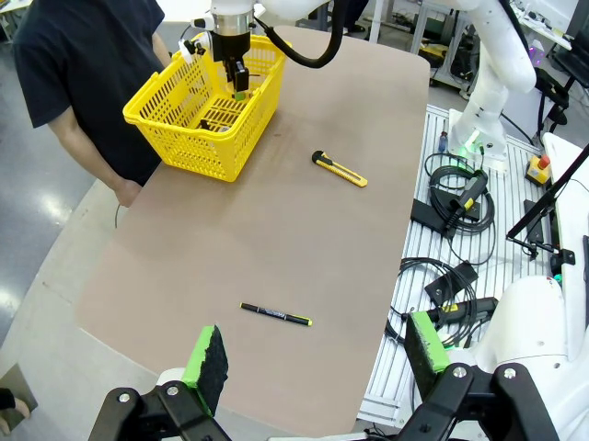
What's the camera's distance to pixel <145, 106> (inches)?
Close to 25.1 inches.

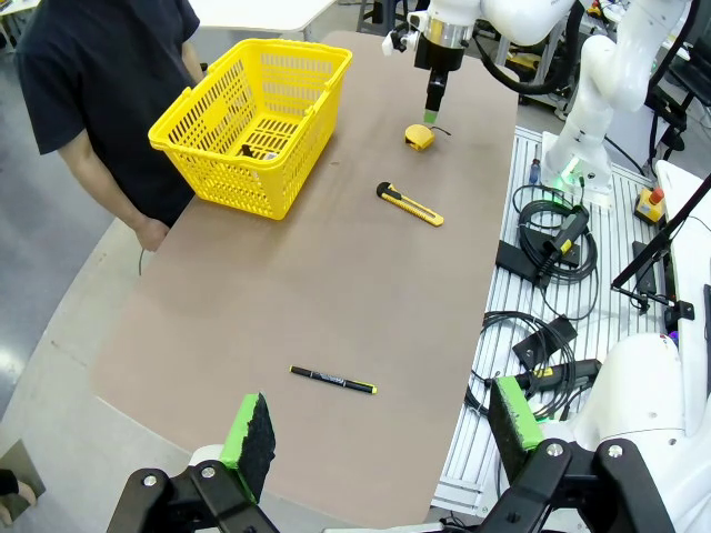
What's the camera's distance to pixel <131, 66> (inches)?
Close to 24.9 inches.

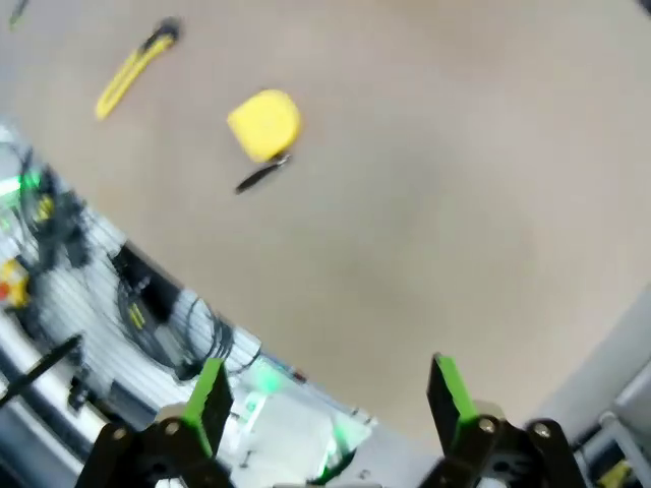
What's the camera's distance to pixel <281, 462> (inches)?
Close to 18.4 inches.

